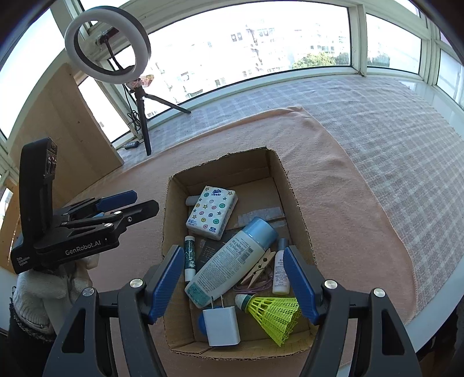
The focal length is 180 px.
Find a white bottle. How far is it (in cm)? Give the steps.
Pixel: (235, 258)
Edges: (218, 250), (243, 275)
Size in the image = √((243 - 218)² + (275 - 250)²) = 35 px
Real size ≈ 4.5 cm
Depth = focal length · real size / size in the image = 180 · 4.5 / 35 = 23.1 cm
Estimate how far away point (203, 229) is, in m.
0.242
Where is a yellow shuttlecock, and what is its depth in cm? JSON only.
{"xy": [276, 314], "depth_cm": 14.5}
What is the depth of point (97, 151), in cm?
42.7
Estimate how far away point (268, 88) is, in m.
0.488
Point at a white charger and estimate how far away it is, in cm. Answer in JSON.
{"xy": [221, 325], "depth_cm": 16.4}
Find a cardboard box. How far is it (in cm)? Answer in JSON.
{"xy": [257, 174], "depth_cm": 29.1}
